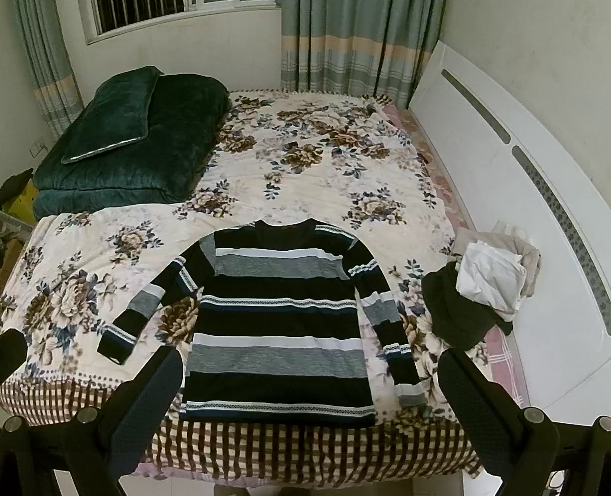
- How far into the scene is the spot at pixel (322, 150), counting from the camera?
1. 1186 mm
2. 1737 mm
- 1. 1186 mm
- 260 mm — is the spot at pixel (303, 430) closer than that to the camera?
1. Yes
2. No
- 2. No
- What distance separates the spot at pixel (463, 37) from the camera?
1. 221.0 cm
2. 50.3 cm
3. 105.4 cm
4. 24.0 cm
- 3. 105.4 cm
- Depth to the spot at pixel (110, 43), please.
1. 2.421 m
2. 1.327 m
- 2. 1.327 m
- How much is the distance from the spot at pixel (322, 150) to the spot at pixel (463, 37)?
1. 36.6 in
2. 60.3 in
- 1. 36.6 in
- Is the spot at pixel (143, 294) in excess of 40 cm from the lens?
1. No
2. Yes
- 2. Yes
